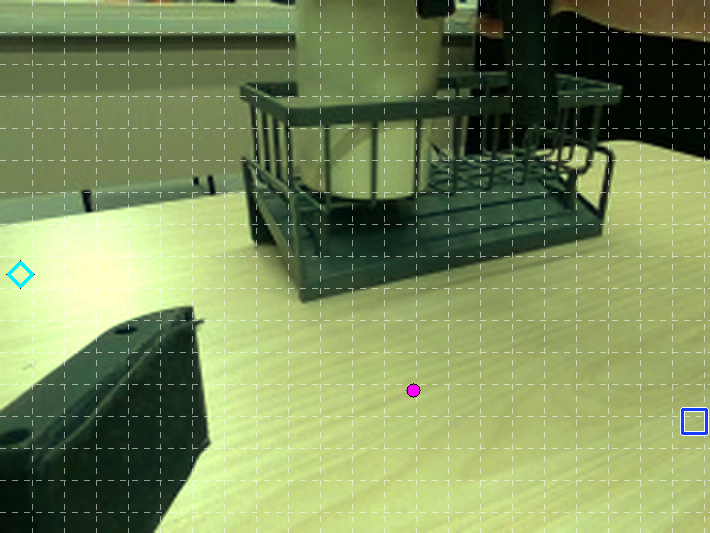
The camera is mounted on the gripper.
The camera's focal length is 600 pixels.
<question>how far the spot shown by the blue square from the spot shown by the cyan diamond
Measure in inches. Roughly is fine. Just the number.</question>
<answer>14</answer>
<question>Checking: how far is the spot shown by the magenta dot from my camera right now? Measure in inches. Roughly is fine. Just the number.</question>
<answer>10</answer>
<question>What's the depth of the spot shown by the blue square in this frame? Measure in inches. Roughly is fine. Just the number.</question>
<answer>9</answer>
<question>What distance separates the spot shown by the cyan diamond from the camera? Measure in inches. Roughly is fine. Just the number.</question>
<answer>15</answer>
